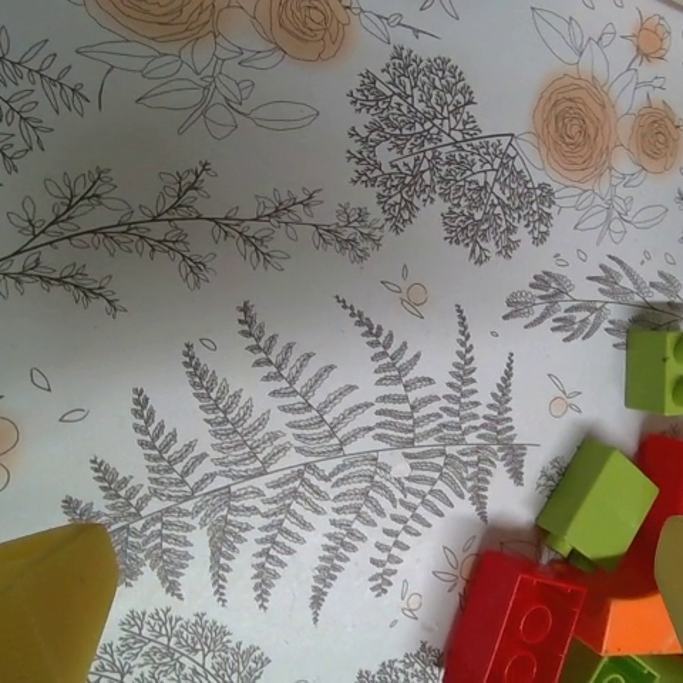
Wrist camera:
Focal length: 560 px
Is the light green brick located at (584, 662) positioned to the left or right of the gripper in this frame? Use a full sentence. For alignment with the light green brick located at (584, 662), the direction of travel is right.
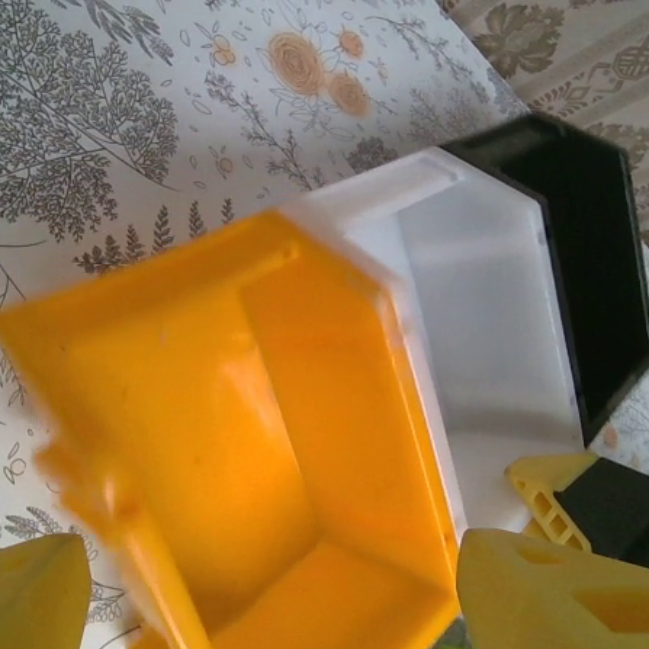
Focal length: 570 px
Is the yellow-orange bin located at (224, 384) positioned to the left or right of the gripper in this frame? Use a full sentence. For alignment with the yellow-orange bin located at (224, 384), the direction of travel is left.
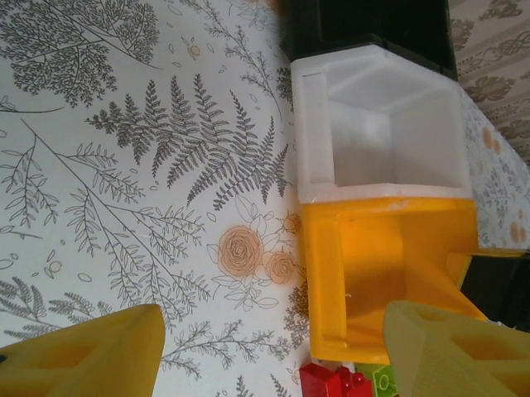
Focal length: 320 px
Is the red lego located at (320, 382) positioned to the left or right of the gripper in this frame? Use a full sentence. For alignment with the red lego located at (320, 382), the direction of travel is right.
